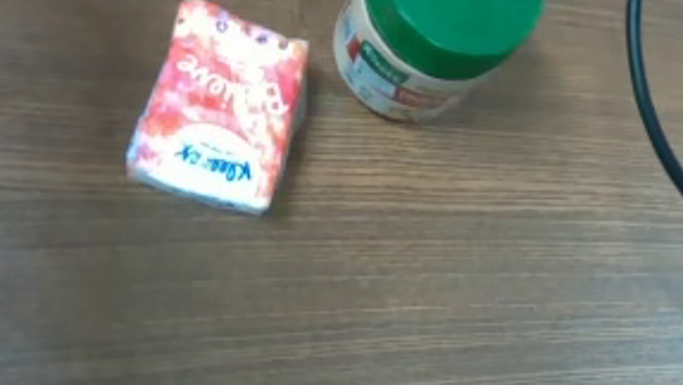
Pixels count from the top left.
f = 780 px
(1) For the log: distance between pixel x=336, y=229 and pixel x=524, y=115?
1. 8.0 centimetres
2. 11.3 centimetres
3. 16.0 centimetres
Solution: 2. 11.3 centimetres
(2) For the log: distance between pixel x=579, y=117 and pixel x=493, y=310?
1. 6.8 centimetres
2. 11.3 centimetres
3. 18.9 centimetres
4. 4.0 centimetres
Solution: 2. 11.3 centimetres
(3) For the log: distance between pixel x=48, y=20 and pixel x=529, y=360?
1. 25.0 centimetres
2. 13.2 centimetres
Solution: 1. 25.0 centimetres
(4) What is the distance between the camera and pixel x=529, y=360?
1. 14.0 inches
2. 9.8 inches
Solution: 1. 14.0 inches
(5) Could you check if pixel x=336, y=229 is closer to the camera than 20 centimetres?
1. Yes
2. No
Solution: 2. No
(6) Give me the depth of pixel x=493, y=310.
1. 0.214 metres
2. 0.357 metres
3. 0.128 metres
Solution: 2. 0.357 metres
